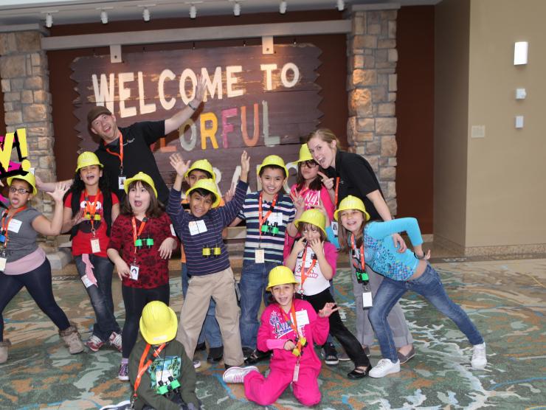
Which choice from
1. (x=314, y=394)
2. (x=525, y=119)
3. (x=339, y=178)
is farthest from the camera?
(x=525, y=119)

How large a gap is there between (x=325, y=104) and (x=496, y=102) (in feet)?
6.31

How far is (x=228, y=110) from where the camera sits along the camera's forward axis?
617 cm

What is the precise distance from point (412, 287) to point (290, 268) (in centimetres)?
74

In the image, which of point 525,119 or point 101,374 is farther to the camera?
point 525,119

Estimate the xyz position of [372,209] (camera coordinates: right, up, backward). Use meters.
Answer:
(0.61, -0.02, -3.19)

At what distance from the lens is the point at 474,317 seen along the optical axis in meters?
3.99

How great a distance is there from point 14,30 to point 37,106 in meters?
0.85

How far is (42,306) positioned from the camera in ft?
11.6

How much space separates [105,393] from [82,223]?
3.75 feet

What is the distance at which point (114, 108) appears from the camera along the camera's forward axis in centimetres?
613

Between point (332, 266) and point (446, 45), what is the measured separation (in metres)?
4.00

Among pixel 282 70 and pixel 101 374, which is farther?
pixel 282 70

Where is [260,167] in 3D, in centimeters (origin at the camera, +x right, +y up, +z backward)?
(-9, 26, -354)

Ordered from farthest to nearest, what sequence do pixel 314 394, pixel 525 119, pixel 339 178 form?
1. pixel 525 119
2. pixel 339 178
3. pixel 314 394

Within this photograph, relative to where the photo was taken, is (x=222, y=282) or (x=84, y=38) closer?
(x=222, y=282)

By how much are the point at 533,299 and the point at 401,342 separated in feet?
5.44

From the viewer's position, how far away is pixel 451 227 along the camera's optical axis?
6.19 m

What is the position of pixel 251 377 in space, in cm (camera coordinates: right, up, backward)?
(-12, -97, -294)

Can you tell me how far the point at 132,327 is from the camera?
3184 mm

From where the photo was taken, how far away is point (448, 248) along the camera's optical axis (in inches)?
245

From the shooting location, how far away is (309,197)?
3.53 metres

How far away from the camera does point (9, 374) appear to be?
10.9 feet
